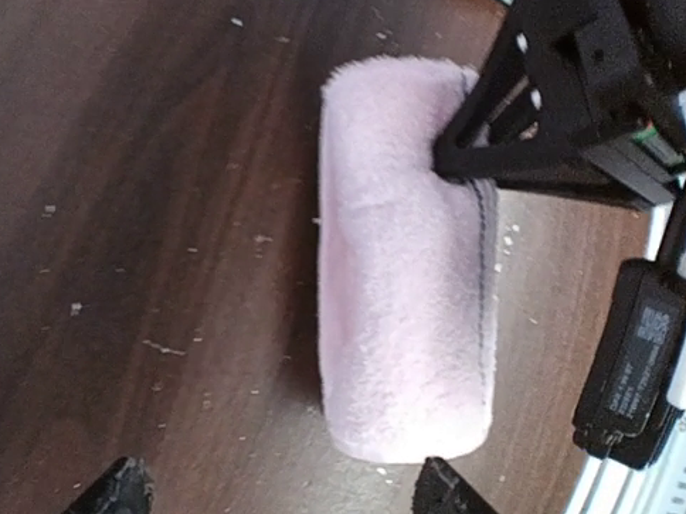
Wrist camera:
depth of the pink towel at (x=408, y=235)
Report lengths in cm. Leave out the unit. 15.9
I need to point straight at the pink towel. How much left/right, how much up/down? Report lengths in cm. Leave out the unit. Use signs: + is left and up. (-4.4, 2.2)
